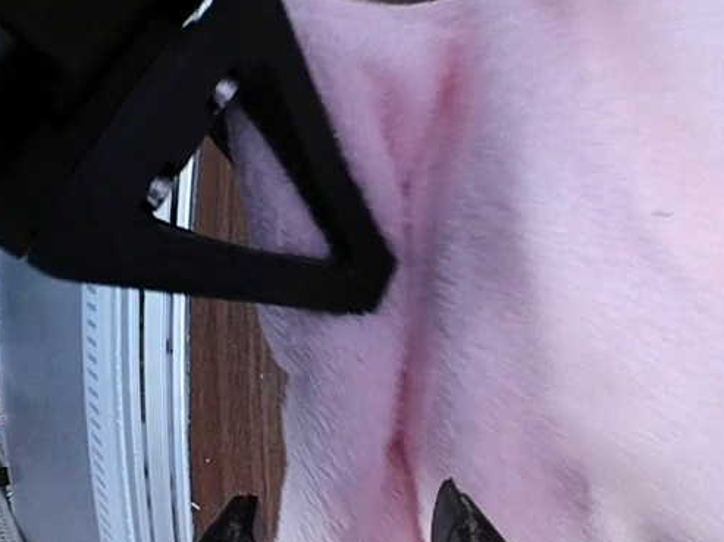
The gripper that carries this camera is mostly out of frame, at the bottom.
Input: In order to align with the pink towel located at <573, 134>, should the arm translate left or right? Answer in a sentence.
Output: The pink towel located at <573, 134> is positioned to the gripper's right.
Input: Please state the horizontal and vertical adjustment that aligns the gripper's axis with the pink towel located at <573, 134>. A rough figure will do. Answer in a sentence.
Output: Aligning the claw with the pink towel located at <573, 134> in the end effector's frame takes 0.05 metres right and 0.07 metres up.
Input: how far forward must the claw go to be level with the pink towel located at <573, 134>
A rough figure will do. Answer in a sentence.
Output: The approach-axis offset between the TCP and the pink towel located at <573, 134> is 0.04 metres.
